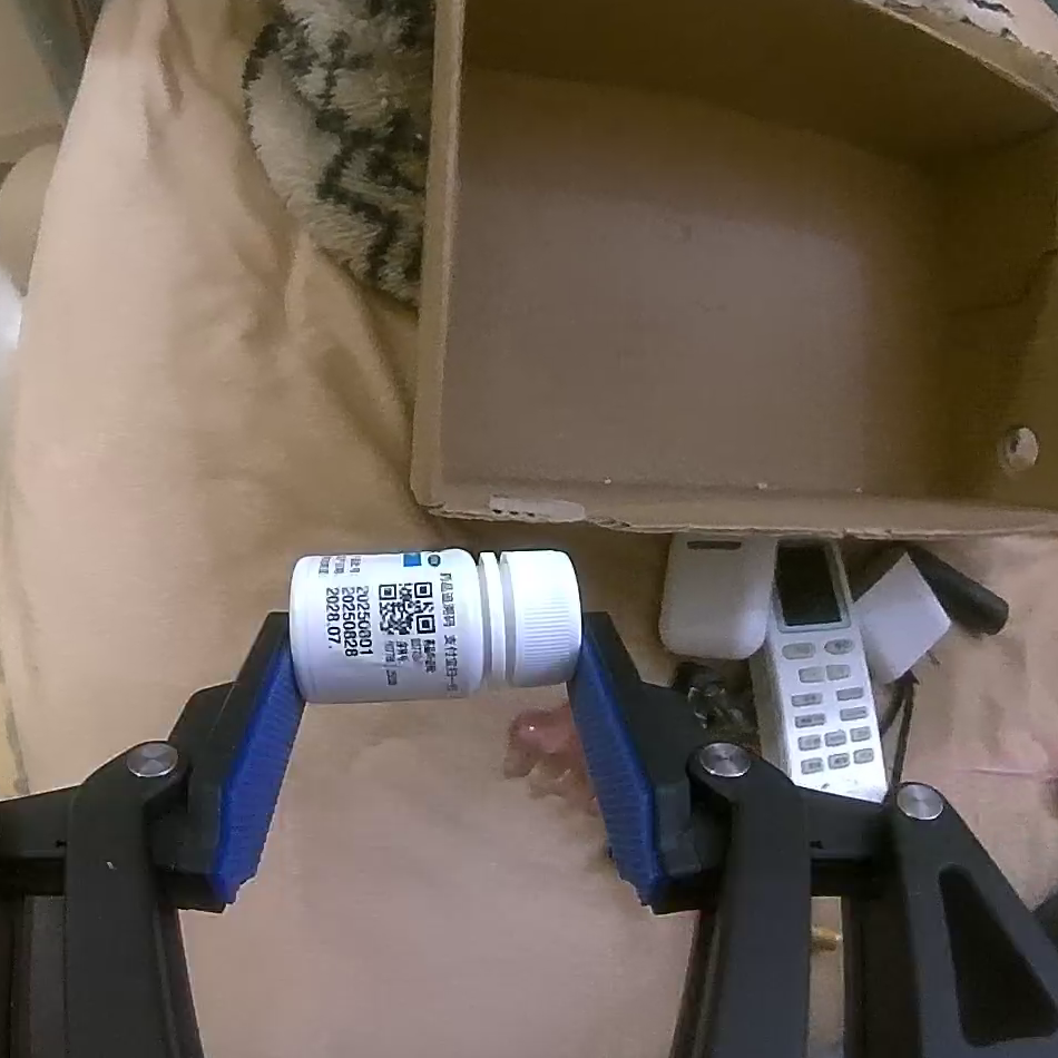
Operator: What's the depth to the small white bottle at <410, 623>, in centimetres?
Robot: Roughly 10.6 centimetres
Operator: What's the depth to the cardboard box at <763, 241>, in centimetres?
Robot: Roughly 27.2 centimetres
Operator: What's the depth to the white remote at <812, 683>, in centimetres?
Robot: Roughly 21.3 centimetres
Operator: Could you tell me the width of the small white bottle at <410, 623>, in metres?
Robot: Roughly 0.024 metres
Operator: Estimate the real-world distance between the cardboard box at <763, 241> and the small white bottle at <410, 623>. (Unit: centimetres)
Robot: Roughly 25.4 centimetres
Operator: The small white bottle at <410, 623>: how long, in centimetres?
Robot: Roughly 4.7 centimetres
